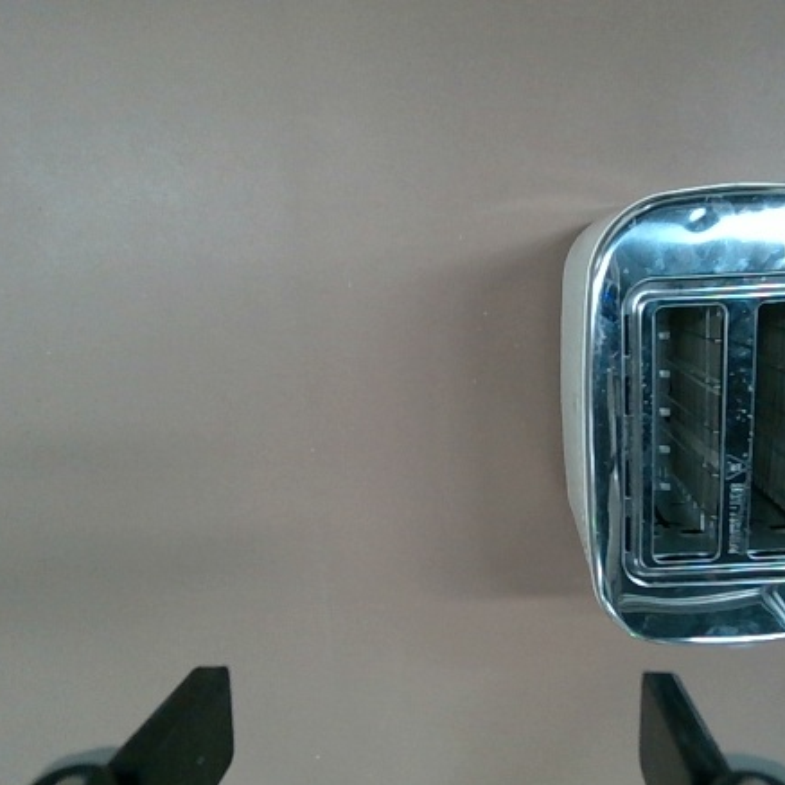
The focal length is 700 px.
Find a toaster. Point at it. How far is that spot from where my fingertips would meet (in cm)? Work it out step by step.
Where the fingertips would meet: pixel (442, 687), depth ≈ 16.4 cm
Toaster: pixel (735, 414), depth ≈ 36.1 cm
Forward = object depth - fingertip depth = 36.1 - 16.4 = 19.7 cm
Right of the fingertips ≈ 14.0 cm
Down from the fingertips ≈ -7.0 cm
Total distance = √(forward² + right² + down²) = √(19.7² + 14.0² + (-7.0)²) = 25.2 cm
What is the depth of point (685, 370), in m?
0.419
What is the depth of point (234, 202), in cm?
51.3
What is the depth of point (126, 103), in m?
0.498
